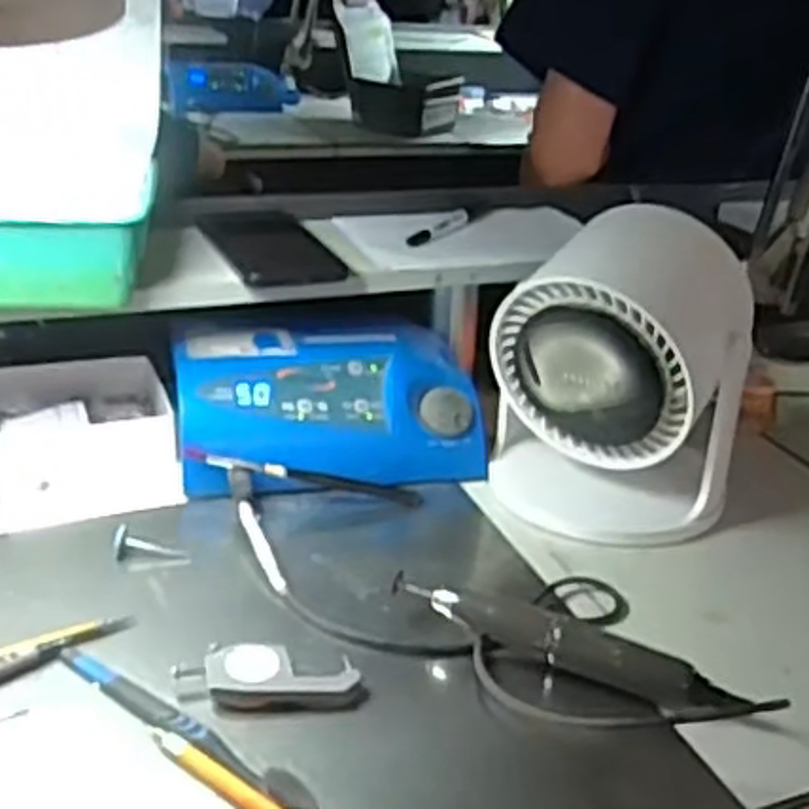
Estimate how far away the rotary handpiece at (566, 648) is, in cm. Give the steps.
Opposite edges: (393, 583), (789, 706)
Actual size parallel to the image plane ~ 23.2 cm
Size in pixels = sqrt((789 - 393)**2 + (706 - 583)**2) = 415 px
Focal length ~ 1060 px
Depth = focal length * actual size / size in pixels = 1060 * 23.2 / 415 = 59.3 cm
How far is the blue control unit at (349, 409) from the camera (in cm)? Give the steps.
Opposite edges: (176, 415), (478, 395)
Actual size parallel to the image plane ~ 23.1 cm
Size in pixels = sqrt((478 - 176)**2 + (415 - 395)**2) = 303 px
Depth = focal length * actual size / size in pixels = 1060 * 23.1 / 303 = 80.8 cm
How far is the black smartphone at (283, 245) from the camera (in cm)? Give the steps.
Opposite edges: (196, 221), (351, 275)
Actual size parallel to the image plane ~ 13.0 cm
Size in pixels = sqrt((351 - 196)**2 + (275 - 221)**2) = 164 px
Depth = focal length * actual size / size in pixels = 1060 * 13.0 / 164 = 84.0 cm
